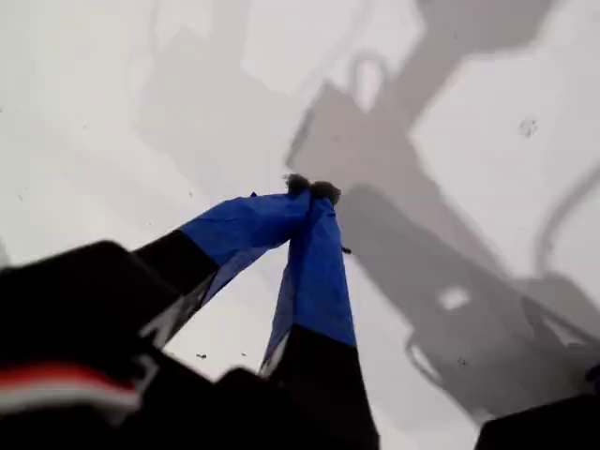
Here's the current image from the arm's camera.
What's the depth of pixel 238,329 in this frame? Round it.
11 in
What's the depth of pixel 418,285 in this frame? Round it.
8 in
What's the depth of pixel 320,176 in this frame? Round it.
9 in
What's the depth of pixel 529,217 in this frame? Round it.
7 in
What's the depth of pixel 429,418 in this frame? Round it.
9 in
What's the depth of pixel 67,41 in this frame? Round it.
12 in
